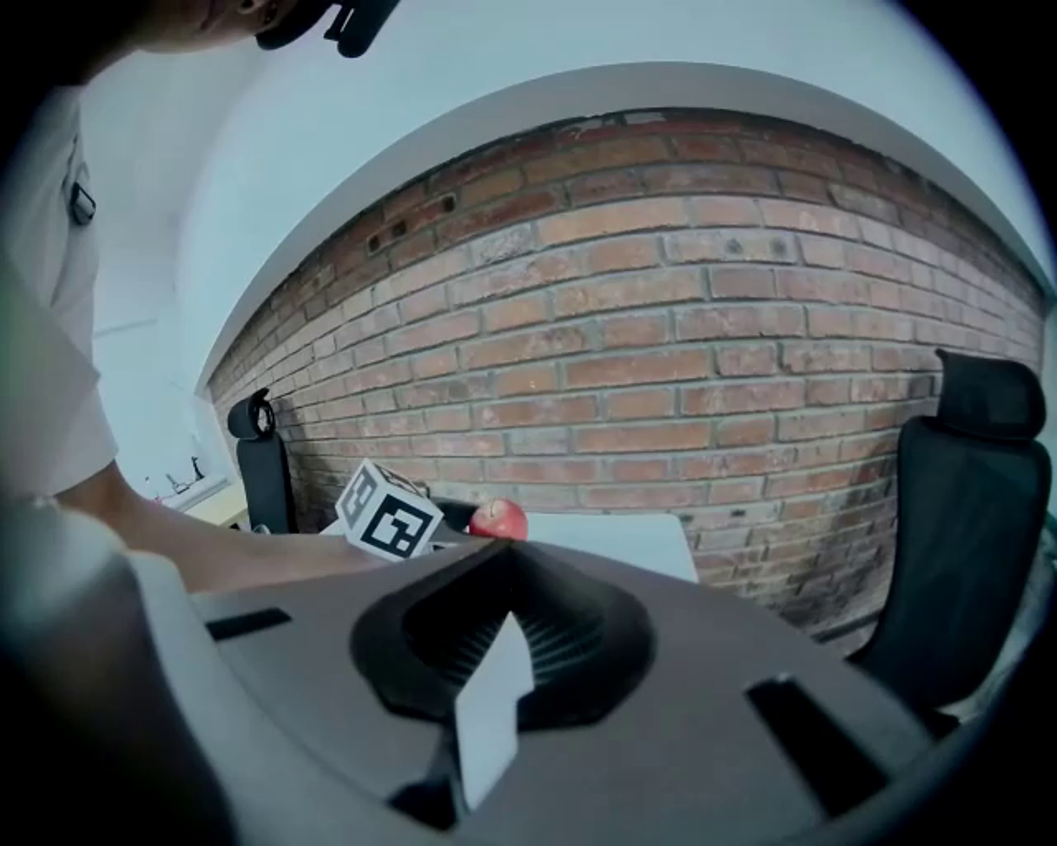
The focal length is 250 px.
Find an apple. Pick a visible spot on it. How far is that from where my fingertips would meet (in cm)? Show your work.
Where the fingertips would meet: pixel (512, 538), depth ≈ 10.7 cm
Apple: pixel (499, 521), depth ≈ 29.6 cm
Forward = object depth − fingertip depth = 29.6 − 10.7 = 18.9 cm
Right of the fingertips ≈ -2.8 cm
Down from the fingertips ≈ 7.0 cm
Straight-line distance = √(forward² + right² + down²) = √(18.9² + (-2.8)² + 7.0²) = 20.3 cm
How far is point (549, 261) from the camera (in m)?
0.343
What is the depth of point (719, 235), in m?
0.260
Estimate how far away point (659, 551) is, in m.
0.337
